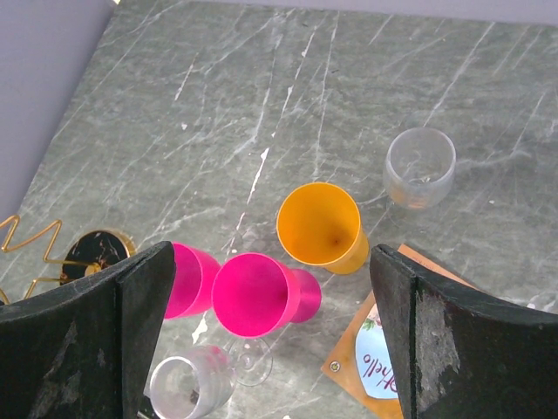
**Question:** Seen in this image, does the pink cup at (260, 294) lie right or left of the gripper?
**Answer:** left

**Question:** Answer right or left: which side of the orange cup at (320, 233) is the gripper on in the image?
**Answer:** left

